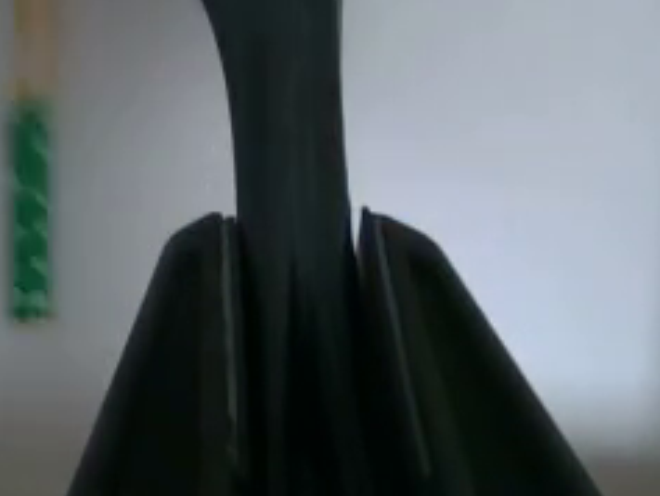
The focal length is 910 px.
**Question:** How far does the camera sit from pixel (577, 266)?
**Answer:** 33.0 cm

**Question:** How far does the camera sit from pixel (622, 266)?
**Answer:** 33.3 cm

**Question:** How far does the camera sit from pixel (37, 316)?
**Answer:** 30.2 cm

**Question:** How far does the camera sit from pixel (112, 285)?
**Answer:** 30.4 cm

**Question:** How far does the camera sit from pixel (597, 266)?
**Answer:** 33.1 cm

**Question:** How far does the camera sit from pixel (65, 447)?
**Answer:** 30.9 cm

